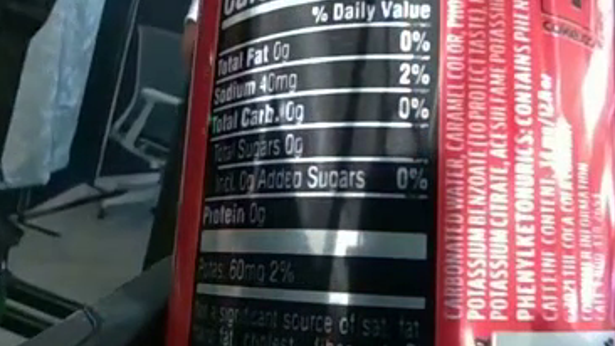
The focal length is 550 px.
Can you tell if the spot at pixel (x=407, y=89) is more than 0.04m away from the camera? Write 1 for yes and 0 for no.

1

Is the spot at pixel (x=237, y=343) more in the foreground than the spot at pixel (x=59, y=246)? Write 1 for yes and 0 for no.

1

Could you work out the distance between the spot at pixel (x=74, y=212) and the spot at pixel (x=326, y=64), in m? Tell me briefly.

The distance is about 3.557m.

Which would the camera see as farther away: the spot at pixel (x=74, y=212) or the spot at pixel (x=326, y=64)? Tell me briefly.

It would be the spot at pixel (x=74, y=212).

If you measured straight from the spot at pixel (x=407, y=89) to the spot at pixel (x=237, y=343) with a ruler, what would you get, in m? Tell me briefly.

About 0.036m, straight-line.

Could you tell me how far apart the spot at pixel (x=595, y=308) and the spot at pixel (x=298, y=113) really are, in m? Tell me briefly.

Close to 0.043m.

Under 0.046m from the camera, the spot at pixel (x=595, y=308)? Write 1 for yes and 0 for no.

0

